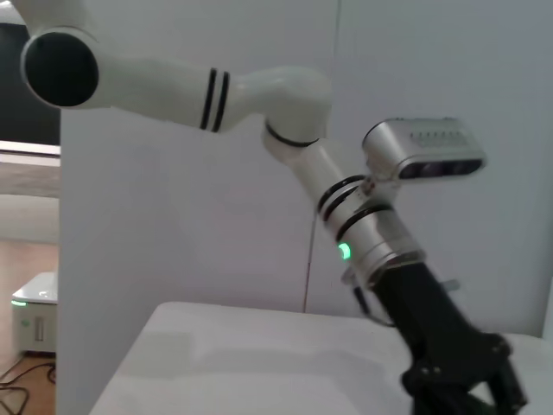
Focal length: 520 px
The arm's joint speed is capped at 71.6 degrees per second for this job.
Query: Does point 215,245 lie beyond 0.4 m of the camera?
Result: yes
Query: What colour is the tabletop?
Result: The tabletop is white.
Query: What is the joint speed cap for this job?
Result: 71.6 degrees per second
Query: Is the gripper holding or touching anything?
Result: It doesn't appear to be holding anything, though the end of the gripper is cut off at the bottom of the picture.
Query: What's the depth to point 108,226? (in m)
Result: around 0.789 m
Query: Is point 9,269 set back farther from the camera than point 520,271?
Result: yes
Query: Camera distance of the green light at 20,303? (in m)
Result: around 1.958 m
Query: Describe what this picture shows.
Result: A pale robot arm with a silver camera mounted near its wrist and a black gripper reaches down over an empty table in front of a plain wall, with a small boxy unit and cables on the floor to the left.
